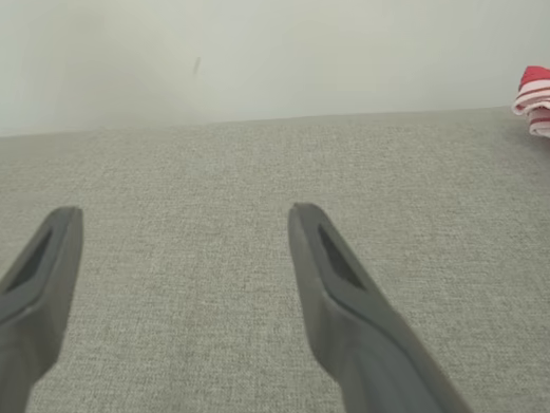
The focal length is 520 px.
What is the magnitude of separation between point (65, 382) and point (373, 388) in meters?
0.148

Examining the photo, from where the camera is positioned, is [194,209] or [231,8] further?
[231,8]

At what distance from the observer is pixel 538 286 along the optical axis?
0.716 feet

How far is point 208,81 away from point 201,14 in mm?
67

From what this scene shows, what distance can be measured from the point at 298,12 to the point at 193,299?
355mm

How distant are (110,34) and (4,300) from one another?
0.476 m

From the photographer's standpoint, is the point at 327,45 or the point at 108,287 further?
the point at 327,45

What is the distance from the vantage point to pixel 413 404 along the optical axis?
71 millimetres

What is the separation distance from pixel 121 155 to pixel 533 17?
386 mm

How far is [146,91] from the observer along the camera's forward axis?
0.530m

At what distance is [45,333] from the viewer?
81 mm

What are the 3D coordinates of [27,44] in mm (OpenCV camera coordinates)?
(-256, -169, 506)

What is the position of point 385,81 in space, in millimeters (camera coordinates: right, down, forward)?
(106, -122, 522)

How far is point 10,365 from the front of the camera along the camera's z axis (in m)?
0.071

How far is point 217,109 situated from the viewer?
53.9 centimetres

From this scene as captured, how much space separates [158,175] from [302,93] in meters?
0.258

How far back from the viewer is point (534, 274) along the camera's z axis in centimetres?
22.5

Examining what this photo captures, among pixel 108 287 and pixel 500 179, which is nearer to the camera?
pixel 108 287

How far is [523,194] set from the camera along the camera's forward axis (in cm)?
27.6

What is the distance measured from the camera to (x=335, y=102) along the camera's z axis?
0.533 metres

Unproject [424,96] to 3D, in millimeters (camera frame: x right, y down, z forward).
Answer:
(144, -108, 528)

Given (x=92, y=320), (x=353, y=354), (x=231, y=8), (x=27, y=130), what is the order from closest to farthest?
(x=353, y=354), (x=92, y=320), (x=231, y=8), (x=27, y=130)

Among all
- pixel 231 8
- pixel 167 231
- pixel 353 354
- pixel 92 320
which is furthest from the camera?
pixel 231 8
